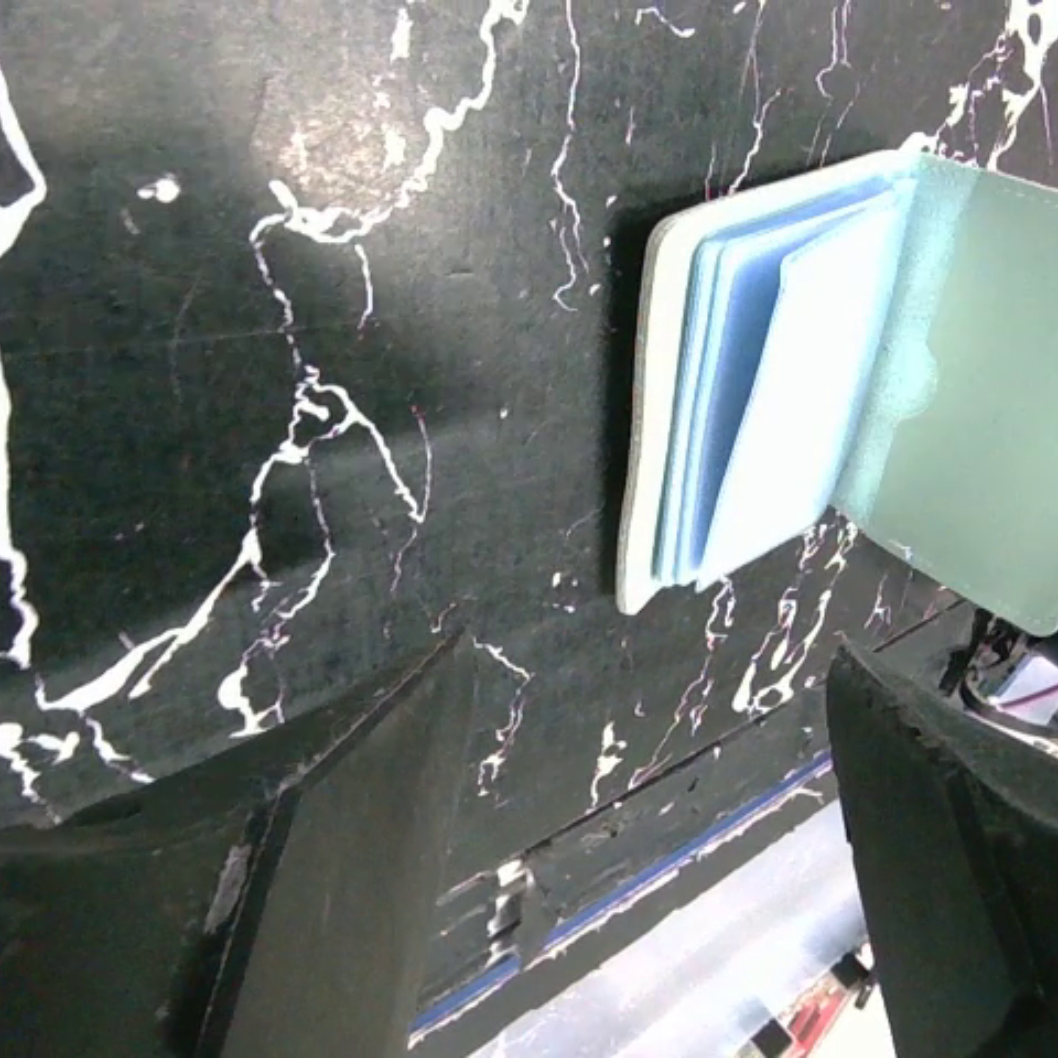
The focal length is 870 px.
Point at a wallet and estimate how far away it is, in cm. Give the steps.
Location: (944, 351)
Opposite edges: (923, 570), (957, 163)
Span in pixels = sqrt((957 - 923)^2 + (570 - 163)^2) = 408 px
Real span: about 11.0 cm
Depth = focal length * real span / span in pixels = 870 * 11.0 / 408 = 23.5 cm
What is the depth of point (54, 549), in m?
0.126
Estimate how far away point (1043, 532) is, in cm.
22.1
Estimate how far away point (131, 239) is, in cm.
11.1
